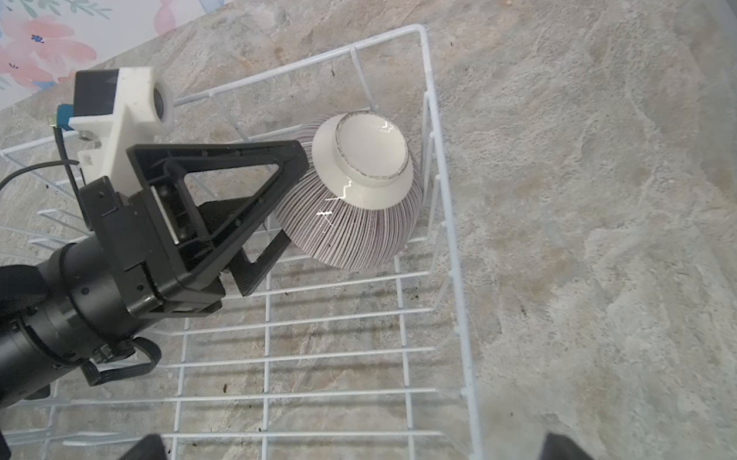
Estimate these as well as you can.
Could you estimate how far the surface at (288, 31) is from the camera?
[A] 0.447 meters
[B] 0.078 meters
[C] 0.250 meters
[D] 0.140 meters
[A]
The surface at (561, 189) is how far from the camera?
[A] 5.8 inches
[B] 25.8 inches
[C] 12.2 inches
[C]
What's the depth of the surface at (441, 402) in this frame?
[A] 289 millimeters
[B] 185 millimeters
[A]
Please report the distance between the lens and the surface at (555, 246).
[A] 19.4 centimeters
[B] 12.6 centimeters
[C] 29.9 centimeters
[C]
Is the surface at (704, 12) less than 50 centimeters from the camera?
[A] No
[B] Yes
[B]
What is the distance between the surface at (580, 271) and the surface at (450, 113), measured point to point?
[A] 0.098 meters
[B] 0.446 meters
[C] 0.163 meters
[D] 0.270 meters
[C]
